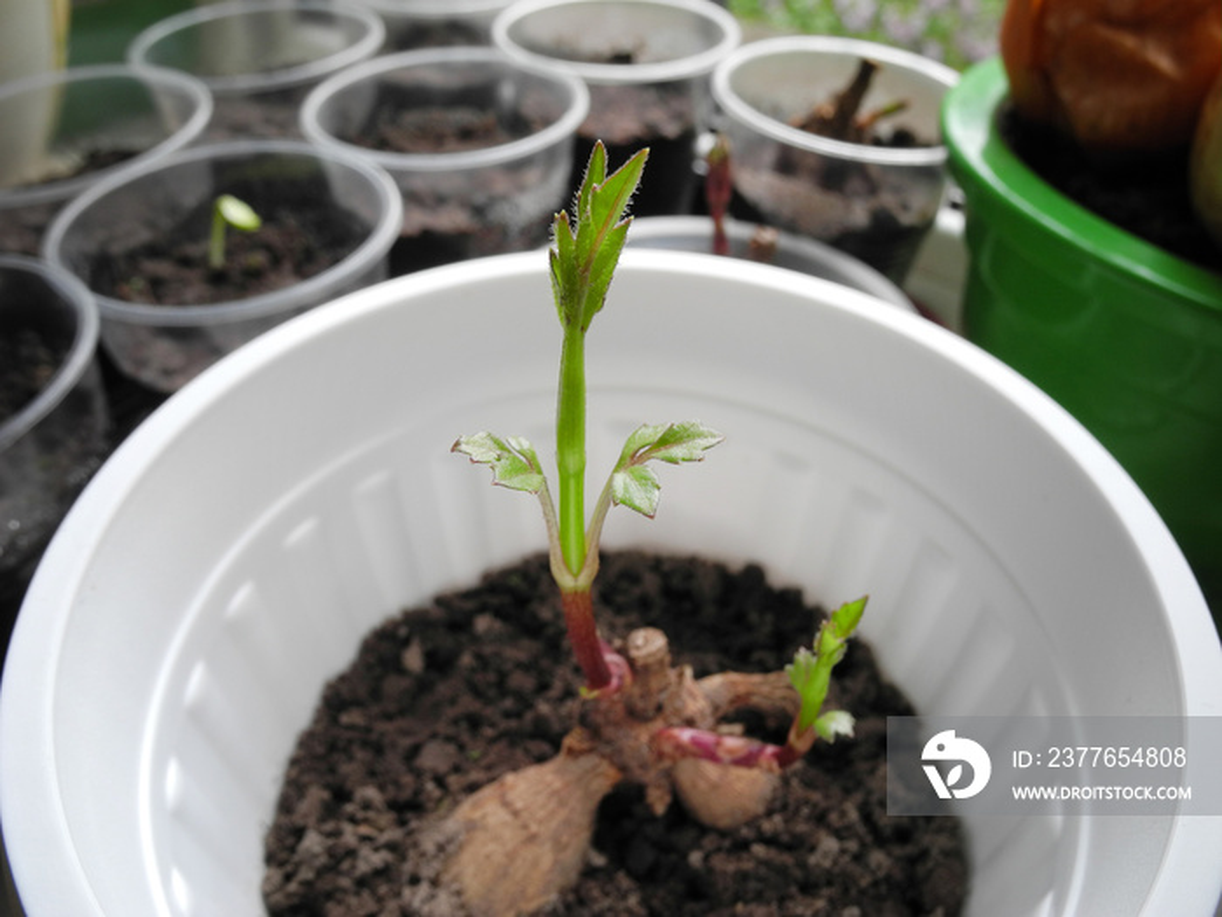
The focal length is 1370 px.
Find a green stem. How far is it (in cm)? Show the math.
Position in the image: (571, 448)
Endpoints: (571, 327), (573, 573)
Size in pixels = sqrt((573 - 571)**2 + (573 - 327)**2) = 246 px
Actual size ~ 3.3 cm
Depth = focal length * actual size / size in pixels = 1370 * 3.3 / 246 = 18.4 cm
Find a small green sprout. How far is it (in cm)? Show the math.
Position in the image: (819, 673)
Endpoints: (803, 734), (842, 605)
Size in pixels = sqrt((842 - 803)**2 + (734 - 605)**2) = 135 px
Actual size ~ 2.0 cm
Depth = focal length * actual size / size in pixels = 1370 * 2.0 / 135 = 20.3 cm
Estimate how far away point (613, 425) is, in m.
0.259
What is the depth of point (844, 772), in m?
0.247
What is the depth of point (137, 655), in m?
0.201
